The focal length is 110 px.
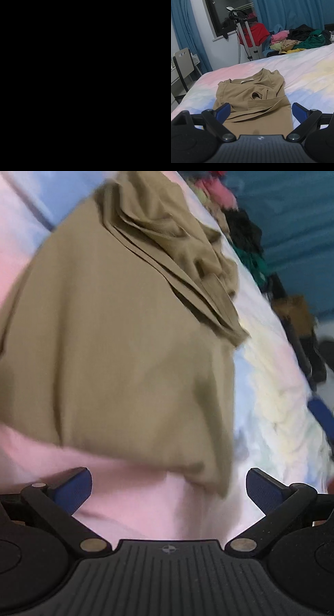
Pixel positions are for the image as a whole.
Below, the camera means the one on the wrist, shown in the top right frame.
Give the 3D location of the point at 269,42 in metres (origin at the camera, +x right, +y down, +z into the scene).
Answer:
(0.217, -0.499, 1.364)

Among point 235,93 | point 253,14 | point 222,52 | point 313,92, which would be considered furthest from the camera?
point 222,52

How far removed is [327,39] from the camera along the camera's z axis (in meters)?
0.941

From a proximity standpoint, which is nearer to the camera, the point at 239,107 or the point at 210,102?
the point at 239,107

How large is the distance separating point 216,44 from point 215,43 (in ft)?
0.125

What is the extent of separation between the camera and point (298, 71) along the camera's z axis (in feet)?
1.392

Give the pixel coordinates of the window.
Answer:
(220,12)

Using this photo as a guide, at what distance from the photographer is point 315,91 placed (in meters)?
0.303

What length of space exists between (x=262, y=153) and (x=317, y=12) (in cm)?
181.5

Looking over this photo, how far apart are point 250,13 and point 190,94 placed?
1.517m

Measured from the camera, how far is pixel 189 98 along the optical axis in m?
0.517

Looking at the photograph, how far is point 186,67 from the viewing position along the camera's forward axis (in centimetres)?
127.2

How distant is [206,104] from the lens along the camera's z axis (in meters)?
0.432

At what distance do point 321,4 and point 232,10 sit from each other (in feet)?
4.234

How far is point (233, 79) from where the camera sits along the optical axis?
55.4cm

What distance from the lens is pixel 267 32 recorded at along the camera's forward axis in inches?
47.86

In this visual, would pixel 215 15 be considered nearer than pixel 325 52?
No

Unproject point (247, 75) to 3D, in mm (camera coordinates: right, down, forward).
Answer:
(-23, -28, 540)
